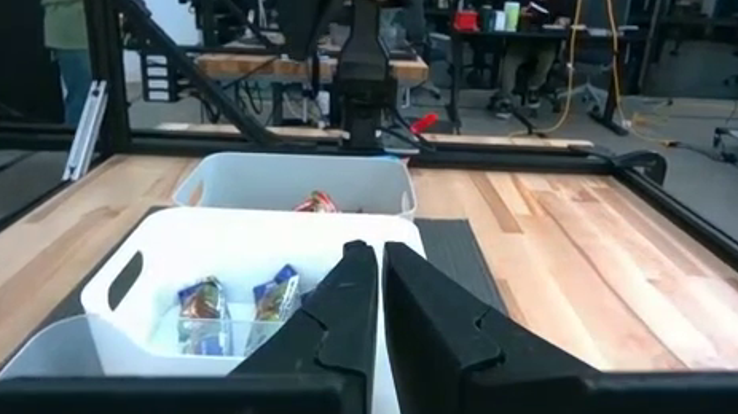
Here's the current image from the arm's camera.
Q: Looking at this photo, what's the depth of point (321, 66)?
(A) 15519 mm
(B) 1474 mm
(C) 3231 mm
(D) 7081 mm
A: (B) 1474 mm
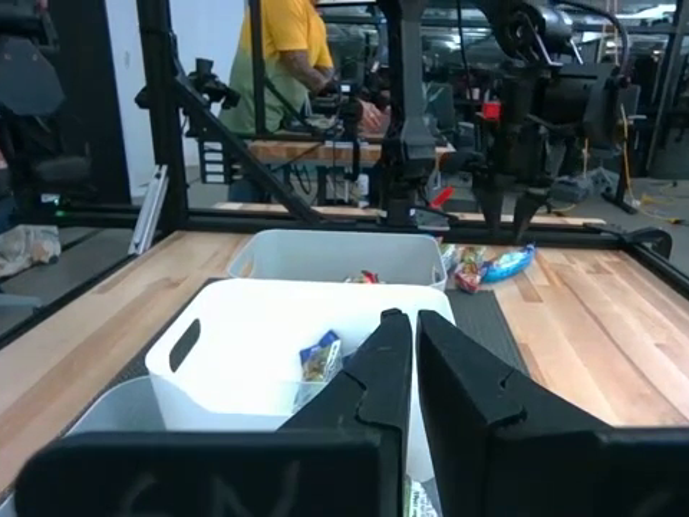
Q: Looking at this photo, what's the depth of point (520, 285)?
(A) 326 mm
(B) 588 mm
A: (B) 588 mm
